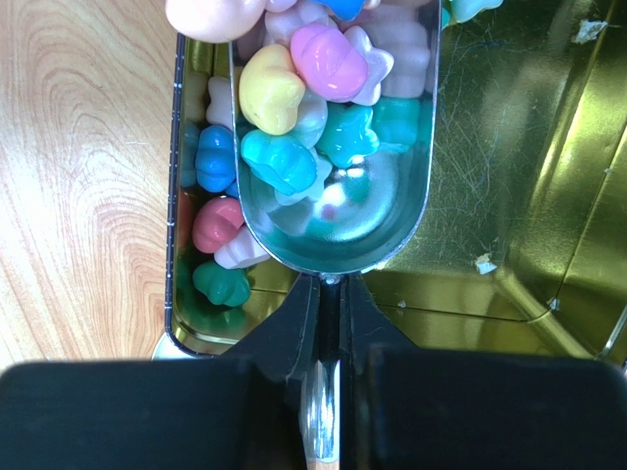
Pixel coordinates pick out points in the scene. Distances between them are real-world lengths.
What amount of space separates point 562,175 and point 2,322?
0.264m

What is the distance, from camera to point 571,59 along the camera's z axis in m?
0.185

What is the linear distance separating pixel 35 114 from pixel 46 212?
0.038 m

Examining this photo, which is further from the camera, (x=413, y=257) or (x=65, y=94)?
(x=413, y=257)

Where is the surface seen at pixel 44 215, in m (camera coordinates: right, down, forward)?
(-0.107, -0.008, 0.170)

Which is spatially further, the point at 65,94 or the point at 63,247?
the point at 63,247

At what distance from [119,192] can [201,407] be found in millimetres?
160

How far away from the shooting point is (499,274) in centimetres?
22.1

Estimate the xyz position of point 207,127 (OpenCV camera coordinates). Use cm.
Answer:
(-3.9, -4.0, 15.7)

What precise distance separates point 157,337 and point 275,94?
0.151 m

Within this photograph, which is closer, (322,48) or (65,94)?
(322,48)

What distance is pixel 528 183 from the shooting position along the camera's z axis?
0.207 m

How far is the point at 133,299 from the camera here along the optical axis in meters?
0.195

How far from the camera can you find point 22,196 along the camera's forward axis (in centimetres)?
16.5

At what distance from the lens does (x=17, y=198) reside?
16.5 centimetres

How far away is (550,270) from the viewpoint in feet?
0.677

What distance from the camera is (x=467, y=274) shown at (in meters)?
0.221
